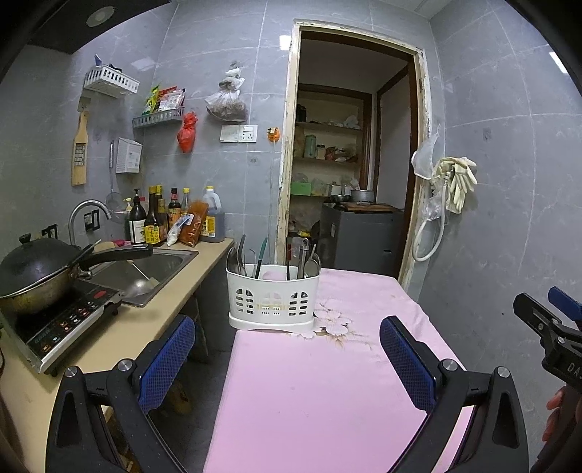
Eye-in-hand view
Who's farther from the camera here, point x=439, y=183 or the pink tablecloth located at x=320, y=381? Write "n/a" for anything that's not in the picture. -> Point x=439, y=183
Tell me the distance from the viewpoint to point x=206, y=113. -> Around 86.3 cm
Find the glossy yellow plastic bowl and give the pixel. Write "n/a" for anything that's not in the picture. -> n/a
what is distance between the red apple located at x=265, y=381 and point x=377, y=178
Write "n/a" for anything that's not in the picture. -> n/a
what's the real distance the utensil caddy located at x=273, y=297 to point x=127, y=216
Write "n/a" for anything that's not in the picture. -> Around 85.3 cm
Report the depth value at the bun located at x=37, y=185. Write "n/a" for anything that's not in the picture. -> n/a
